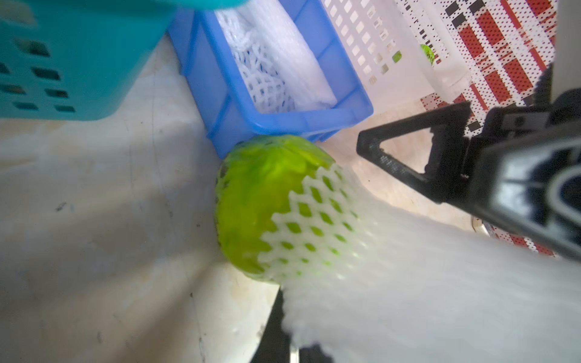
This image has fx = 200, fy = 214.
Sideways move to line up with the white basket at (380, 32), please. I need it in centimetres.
7.3 centimetres to the right
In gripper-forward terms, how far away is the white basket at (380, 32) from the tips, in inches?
5.6 inches
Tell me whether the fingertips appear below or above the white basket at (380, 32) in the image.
below
